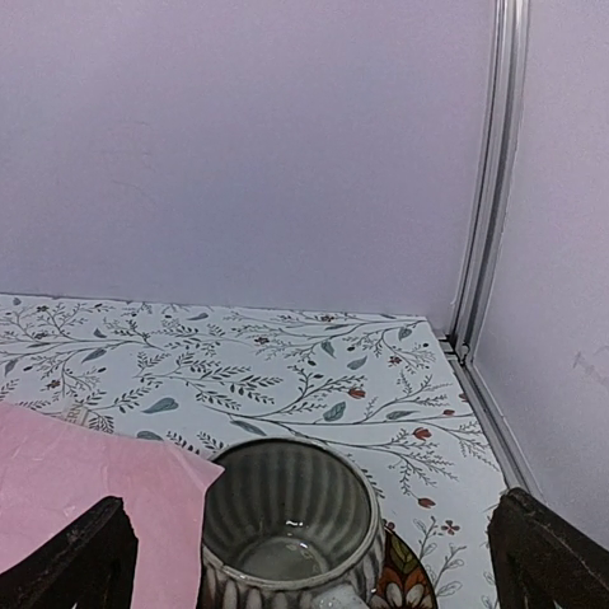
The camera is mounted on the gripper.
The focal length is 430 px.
The camera depth at the cream mug is 23.1 cm.
The fingertips would draw level with the green leaf at pixel <165, 404> after a forward move of 22.0 cm.
Seen from the wrist camera, the cream mug is offset from the fingertips by 0.9 cm to the left.
